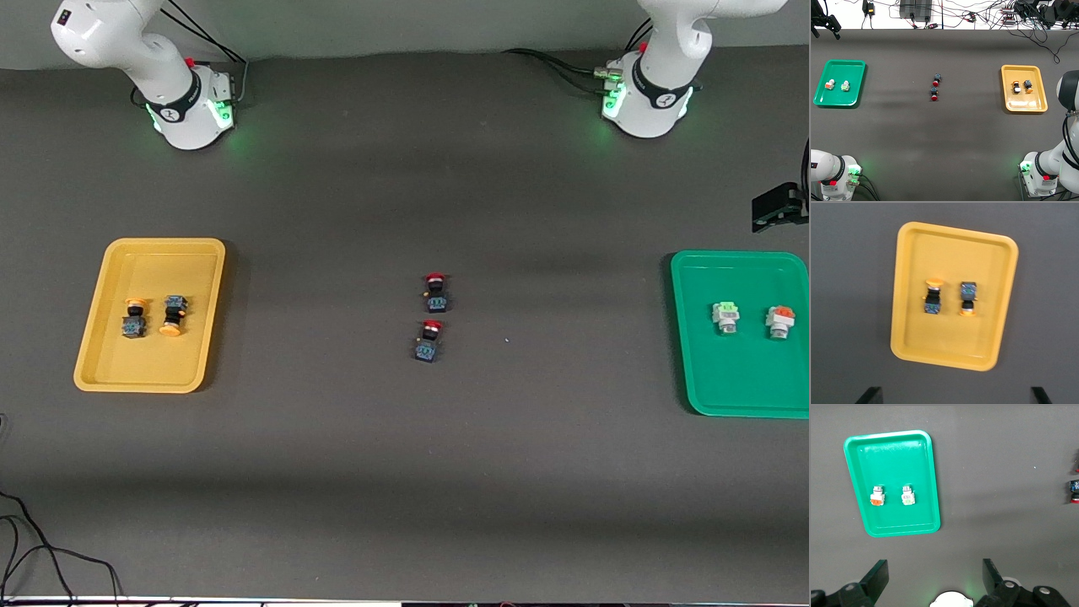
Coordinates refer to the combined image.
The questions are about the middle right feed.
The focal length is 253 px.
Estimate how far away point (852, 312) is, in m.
0.636
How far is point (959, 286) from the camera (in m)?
0.607
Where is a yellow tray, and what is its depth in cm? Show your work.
Position in the image: (953, 254)
Edge pixels: (939, 365), (960, 229)
Size in pixels = √((960 − 939)² + (365 − 229)²) = 138 px
Real size ≈ 33.4 cm
Distance from the camera = focal length × real size ÷ size in pixels = 253 × 33.4 ÷ 138 = 61.2 cm
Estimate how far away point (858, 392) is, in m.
0.701
